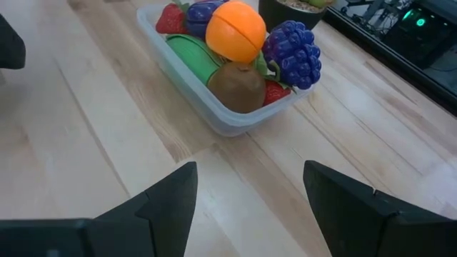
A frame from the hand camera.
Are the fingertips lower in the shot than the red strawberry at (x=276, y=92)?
yes
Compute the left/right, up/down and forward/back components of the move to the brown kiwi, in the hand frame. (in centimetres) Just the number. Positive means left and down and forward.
[+0.4, -2.7, +9.1]
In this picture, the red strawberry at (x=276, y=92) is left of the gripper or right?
right
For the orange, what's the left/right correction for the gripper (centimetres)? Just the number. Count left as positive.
+0.5
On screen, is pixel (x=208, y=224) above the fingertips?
no
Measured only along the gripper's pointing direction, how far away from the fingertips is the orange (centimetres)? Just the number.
10.9
